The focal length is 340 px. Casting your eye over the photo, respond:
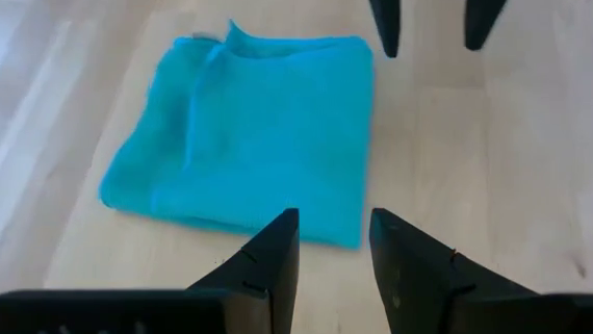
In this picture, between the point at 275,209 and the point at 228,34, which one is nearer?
the point at 275,209

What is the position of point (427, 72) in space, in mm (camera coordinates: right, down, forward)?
(93, -67, 237)

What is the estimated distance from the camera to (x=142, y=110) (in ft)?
0.877

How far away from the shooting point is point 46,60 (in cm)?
31.0

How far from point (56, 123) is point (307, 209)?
0.734 ft

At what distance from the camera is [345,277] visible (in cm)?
19.2

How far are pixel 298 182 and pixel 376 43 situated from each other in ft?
0.413

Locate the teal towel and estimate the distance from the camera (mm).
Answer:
(249, 136), 237 mm

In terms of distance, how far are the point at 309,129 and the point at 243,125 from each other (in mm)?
47

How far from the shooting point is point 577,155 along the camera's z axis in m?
0.197

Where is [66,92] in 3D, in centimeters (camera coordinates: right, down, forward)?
(-19.7, -6.4, 29.0)

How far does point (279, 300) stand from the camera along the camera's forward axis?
6.7cm

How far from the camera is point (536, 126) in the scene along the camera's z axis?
0.208 meters

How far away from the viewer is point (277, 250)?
0.246 ft

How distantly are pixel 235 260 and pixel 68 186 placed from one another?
239 millimetres

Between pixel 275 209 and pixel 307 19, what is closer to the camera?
pixel 275 209

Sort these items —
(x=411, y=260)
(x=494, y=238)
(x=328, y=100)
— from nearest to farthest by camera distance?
(x=411, y=260) < (x=494, y=238) < (x=328, y=100)

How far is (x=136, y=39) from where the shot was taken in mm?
301
